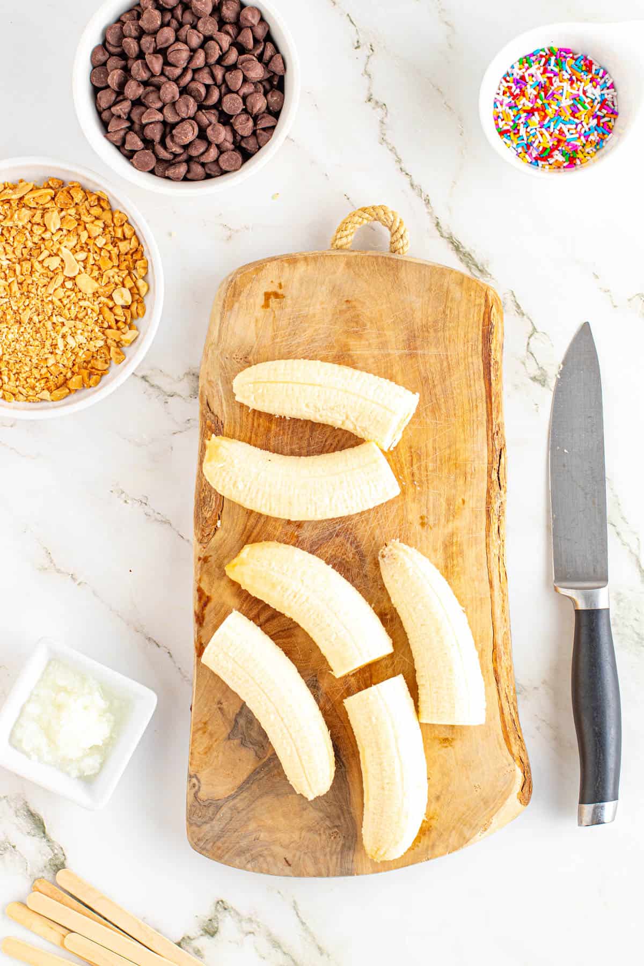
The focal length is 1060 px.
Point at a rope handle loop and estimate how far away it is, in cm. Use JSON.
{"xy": [365, 219], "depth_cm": 52.5}
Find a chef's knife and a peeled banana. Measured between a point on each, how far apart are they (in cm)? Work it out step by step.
Chef's knife: at (584, 574), depth ~ 54.2 cm
Peeled banana: at (298, 480), depth ~ 49.6 cm
Offset across the image ~ 15.3 cm
Depth offset = 54.2 - 49.6 = 4.6 cm
Distance = sqrt(offset across the image**2 + depth offset**2) = sqrt(15.3**2 + 4.6**2) = 16.0 cm
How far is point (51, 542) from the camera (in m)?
0.561
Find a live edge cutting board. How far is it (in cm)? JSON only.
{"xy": [424, 516], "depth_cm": 51.9}
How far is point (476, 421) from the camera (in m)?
0.521
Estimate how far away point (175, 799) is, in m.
0.557
